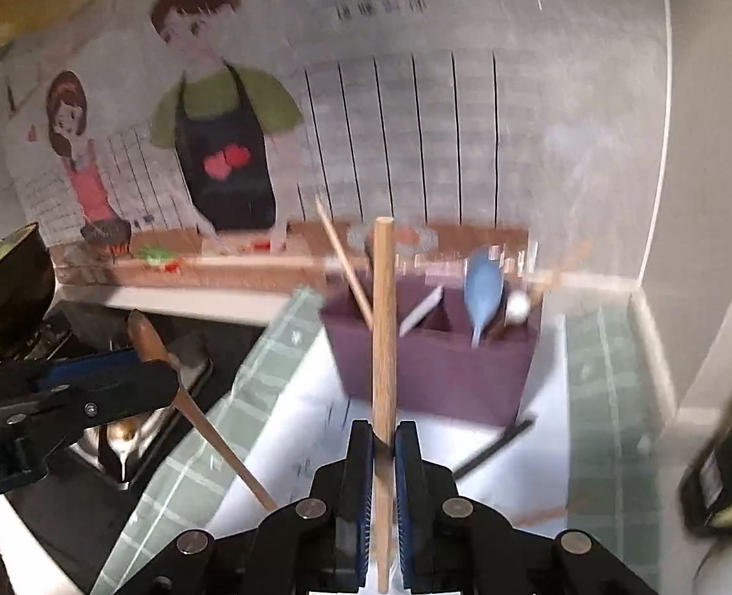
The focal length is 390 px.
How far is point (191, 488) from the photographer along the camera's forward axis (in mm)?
307

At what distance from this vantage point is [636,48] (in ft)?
0.81

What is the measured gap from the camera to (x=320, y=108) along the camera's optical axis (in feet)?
1.33

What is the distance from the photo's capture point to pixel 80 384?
0.334ft

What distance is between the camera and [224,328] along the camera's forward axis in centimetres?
52.5

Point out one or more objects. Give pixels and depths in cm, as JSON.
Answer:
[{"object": "black-handled spoon", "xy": [490, 449], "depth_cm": 31.3}, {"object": "wooden chopstick", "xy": [383, 345], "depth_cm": 11.5}]

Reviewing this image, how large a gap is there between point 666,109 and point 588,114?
0.09 m

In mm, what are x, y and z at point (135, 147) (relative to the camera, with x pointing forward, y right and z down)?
(522, -379, -253)

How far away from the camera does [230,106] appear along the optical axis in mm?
435

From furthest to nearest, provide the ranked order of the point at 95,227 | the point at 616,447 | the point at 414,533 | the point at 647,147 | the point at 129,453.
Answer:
the point at 95,227
the point at 129,453
the point at 647,147
the point at 616,447
the point at 414,533

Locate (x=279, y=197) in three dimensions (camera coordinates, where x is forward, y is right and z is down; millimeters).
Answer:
(496, -115, -134)

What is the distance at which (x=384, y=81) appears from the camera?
365mm

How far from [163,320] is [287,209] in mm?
285

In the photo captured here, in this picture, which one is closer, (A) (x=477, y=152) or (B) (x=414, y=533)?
(B) (x=414, y=533)

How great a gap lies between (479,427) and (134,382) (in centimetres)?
30.1

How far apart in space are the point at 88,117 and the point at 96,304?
1.287 feet

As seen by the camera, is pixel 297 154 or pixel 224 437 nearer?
pixel 224 437

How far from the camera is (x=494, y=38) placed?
301 millimetres
